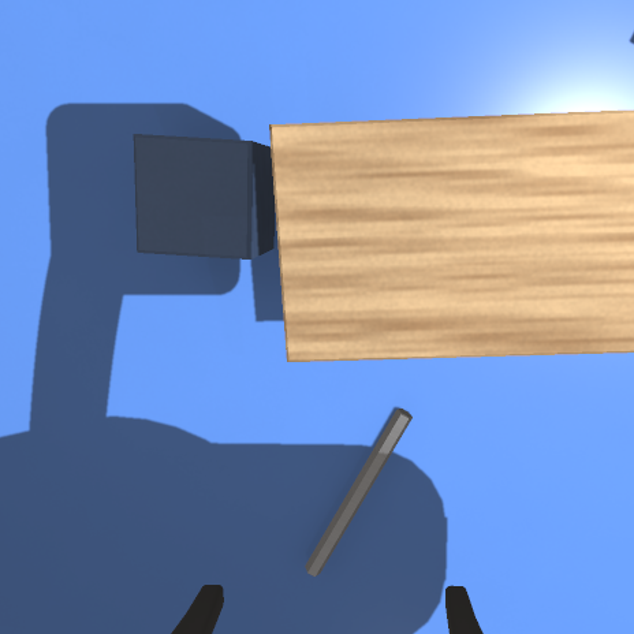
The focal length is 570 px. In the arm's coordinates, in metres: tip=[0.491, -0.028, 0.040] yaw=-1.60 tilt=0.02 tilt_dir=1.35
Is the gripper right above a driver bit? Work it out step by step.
Driver bit: pixel (358, 491)
Where the gripper would land: (346, 518)
Gap right in the image ~ 0.003 m
Gap up in the image ~ 0.007 m
Image right, in the arm's axes = (cos(yaw), sin(yaw)) = (cos(-1.60), sin(-1.60)) = (-0.029, -1.000)
Image up, in the arm's axes = (-sin(yaw), cos(yaw)) = (1.000, -0.029)
Move = gap right * image right + gap up * image up = 0.003 * (-0.029, -1.000) + 0.007 * (1.000, -0.029) = (0.007, -0.003) m
New position = tip + move = (0.491, -0.028) + (0.007, -0.003) = (0.498, -0.031) m
Distance to move = sqrt(0.007**2 + (-0.003)**2) = 0.008 m
Lined up (within 0.02 m)? 0.008 < 0.02, so yes
